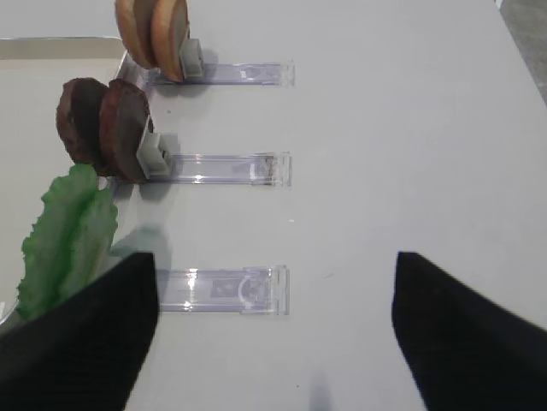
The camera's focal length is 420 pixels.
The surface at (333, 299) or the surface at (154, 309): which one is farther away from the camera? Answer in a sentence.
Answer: Comparing how far the surface at (333, 299) and the surface at (154, 309) are from the camera, the farther is the surface at (333, 299).
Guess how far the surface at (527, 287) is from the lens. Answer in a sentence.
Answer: In this image, the depth of the surface at (527, 287) is roughly 12.5 in.
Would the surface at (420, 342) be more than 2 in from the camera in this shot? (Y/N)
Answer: Y
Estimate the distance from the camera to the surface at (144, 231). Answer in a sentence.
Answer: Along the camera's viewing axis, the surface at (144, 231) is 13.5 in out.
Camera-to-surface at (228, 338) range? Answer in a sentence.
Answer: From the lens, the surface at (228, 338) is about 11.5 in away.
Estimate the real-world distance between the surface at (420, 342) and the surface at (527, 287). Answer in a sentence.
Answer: Measured in 3D, the distance from the surface at (420, 342) to the surface at (527, 287) is 10.4 in.
